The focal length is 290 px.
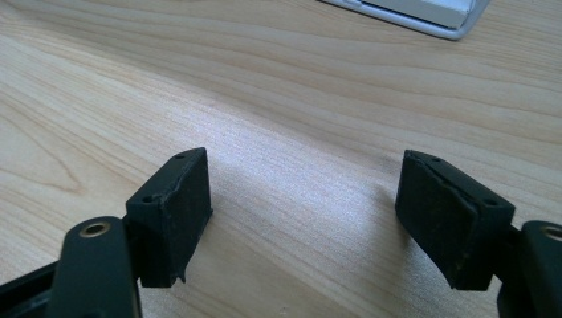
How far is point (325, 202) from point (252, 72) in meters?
0.07

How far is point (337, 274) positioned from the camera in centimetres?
9.4

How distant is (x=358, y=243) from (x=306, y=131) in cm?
4.8

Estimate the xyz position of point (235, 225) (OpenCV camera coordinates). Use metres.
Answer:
(-0.016, 0.024, 0.101)

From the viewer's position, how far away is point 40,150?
11.6 centimetres

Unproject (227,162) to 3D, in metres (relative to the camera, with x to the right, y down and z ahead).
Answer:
(-0.021, 0.001, 0.113)

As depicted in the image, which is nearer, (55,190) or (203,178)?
(203,178)

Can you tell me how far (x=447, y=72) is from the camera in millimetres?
137

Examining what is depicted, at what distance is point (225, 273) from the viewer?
94 millimetres

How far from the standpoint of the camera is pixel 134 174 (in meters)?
0.11

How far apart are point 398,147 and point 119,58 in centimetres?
13.6

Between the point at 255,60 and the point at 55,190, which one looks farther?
the point at 255,60

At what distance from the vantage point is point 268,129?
121 mm

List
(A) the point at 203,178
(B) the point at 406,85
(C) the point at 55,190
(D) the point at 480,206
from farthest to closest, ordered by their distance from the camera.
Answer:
(B) the point at 406,85
(C) the point at 55,190
(A) the point at 203,178
(D) the point at 480,206

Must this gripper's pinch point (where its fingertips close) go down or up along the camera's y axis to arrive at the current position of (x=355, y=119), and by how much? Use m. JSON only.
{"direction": "up", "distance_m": 0.023}

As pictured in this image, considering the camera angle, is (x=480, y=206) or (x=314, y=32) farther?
(x=314, y=32)

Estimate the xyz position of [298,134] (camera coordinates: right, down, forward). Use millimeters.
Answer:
(8, -10, 120)

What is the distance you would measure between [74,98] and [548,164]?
20.1 cm

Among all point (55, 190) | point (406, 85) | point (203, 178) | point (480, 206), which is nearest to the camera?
point (480, 206)

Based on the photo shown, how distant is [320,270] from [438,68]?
4.37 inches

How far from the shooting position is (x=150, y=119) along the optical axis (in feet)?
0.40

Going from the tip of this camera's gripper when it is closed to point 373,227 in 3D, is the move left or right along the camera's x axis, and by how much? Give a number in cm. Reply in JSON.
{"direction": "right", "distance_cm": 2.4}

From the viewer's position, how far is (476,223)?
60 millimetres

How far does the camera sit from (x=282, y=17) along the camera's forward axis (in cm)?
15.5

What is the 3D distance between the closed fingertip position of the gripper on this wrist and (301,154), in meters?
0.009

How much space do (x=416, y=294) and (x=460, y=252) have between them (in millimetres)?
35

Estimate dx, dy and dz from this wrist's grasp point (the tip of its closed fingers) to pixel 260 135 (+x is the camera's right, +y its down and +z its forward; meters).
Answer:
(-0.017, -0.016, 0.007)
